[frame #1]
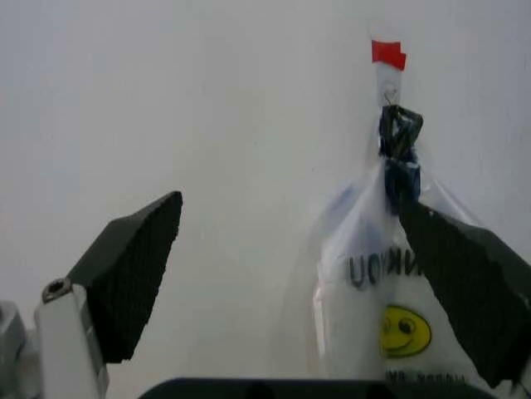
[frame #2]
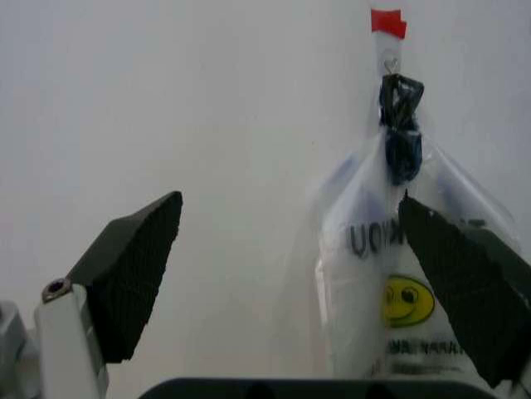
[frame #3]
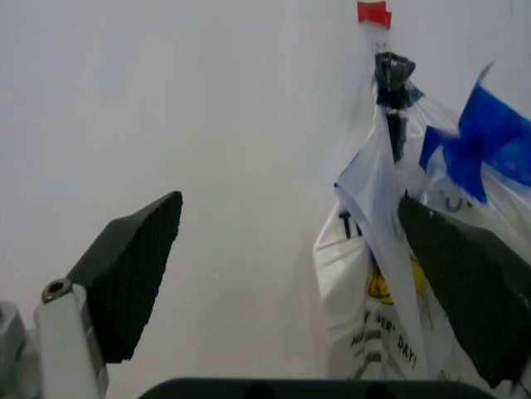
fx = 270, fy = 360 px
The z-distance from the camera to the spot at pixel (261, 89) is 42.3 cm.
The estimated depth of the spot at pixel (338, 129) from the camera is 44.7 cm.
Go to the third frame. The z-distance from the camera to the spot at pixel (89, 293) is 7.4 cm.
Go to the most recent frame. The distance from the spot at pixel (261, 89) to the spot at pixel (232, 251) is 19.6 cm.
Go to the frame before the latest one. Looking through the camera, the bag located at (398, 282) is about 42.8 cm away.
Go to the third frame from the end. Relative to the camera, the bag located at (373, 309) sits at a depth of 37.5 cm.
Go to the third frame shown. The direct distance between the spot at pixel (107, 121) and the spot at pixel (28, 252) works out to 18.2 cm.
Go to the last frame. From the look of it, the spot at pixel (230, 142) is 42.1 cm from the camera.
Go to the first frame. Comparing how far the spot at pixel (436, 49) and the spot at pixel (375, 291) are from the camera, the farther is the spot at pixel (436, 49).
